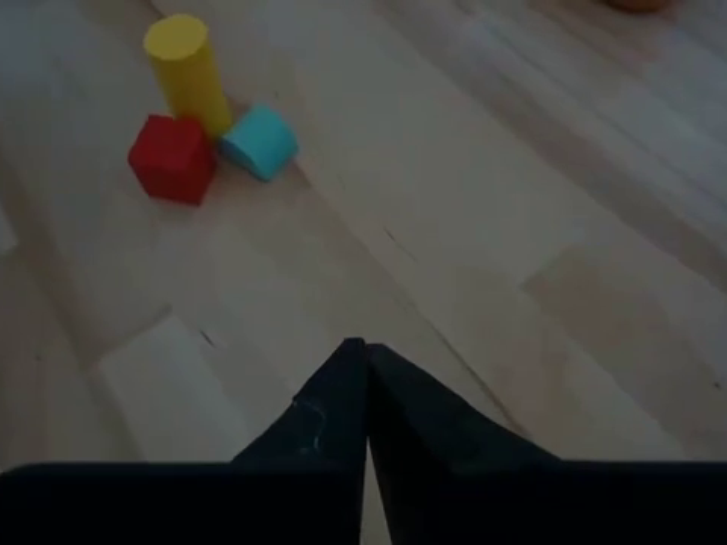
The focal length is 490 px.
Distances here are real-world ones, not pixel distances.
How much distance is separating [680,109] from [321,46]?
0.21 meters

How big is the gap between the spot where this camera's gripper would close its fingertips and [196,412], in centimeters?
12.9

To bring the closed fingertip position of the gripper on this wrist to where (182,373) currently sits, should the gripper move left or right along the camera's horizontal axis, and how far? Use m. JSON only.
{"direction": "left", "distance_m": 0.083}

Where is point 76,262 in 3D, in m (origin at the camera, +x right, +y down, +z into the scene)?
(-0.143, -0.005, 0.234)

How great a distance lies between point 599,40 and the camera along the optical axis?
0.32 meters

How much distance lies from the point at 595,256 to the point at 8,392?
0.28 metres

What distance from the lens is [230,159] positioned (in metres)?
0.26

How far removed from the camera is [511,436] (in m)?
0.07

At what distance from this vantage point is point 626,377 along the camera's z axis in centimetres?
22.5

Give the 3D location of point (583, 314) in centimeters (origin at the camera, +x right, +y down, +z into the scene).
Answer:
(10.2, 1.9, 23.7)

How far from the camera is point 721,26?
0.33 metres

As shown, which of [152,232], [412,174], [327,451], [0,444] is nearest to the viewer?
[327,451]

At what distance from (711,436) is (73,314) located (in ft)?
0.94

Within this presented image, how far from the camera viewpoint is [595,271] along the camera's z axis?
0.25 m

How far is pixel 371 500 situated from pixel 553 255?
0.14m

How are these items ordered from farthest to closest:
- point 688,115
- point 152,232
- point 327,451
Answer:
point 688,115
point 152,232
point 327,451

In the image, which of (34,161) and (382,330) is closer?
(382,330)

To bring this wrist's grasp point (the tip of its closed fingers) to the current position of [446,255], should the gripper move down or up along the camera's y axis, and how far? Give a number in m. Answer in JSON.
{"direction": "up", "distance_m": 0.028}

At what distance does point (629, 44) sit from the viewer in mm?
320

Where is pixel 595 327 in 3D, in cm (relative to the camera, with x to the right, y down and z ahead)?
(10.6, 2.5, 23.4)

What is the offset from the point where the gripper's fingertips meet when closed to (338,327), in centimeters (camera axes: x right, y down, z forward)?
(-1.3, 0.6, 11.8)

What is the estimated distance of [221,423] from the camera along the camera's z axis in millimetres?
205

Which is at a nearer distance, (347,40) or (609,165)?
(609,165)

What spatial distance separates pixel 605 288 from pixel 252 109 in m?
0.20

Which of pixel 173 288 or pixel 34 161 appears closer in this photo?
pixel 173 288

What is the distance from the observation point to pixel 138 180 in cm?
23.8

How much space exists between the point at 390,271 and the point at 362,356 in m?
0.15
